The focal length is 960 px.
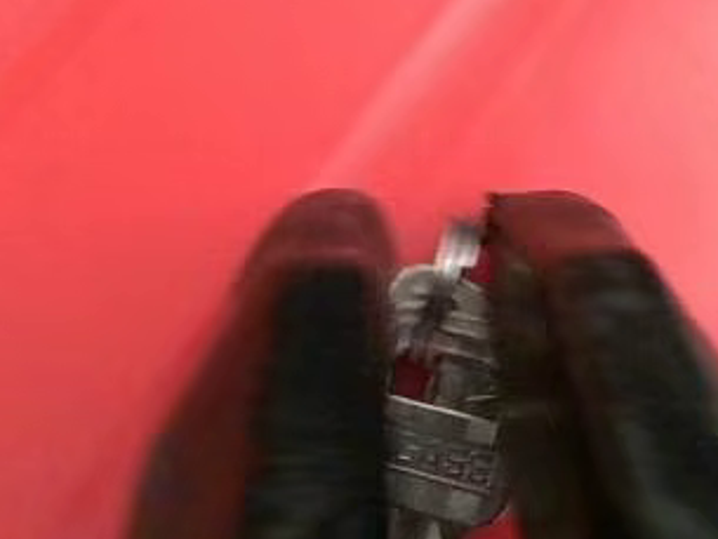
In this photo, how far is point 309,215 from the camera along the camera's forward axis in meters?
0.096

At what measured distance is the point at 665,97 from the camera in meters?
0.117

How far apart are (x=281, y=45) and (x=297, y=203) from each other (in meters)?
0.022

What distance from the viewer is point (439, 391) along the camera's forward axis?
98mm

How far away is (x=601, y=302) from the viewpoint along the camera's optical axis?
6.9 centimetres

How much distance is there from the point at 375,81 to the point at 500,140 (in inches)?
0.66

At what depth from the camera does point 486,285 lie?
0.102m

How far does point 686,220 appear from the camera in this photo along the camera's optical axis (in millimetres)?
115

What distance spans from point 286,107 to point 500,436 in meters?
0.049

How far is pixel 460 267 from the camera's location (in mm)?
105

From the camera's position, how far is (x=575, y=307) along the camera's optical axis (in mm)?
69

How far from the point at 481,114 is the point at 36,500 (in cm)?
6.6

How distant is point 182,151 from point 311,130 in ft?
0.050

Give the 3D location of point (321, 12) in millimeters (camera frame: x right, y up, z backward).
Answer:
(-5, 32, -115)

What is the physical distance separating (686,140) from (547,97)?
0.019 metres

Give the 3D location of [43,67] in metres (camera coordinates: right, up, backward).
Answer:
(-0.037, 0.024, -0.112)

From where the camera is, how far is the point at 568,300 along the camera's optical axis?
0.070 m

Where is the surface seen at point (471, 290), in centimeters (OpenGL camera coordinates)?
(1.2, -0.2, -10.0)
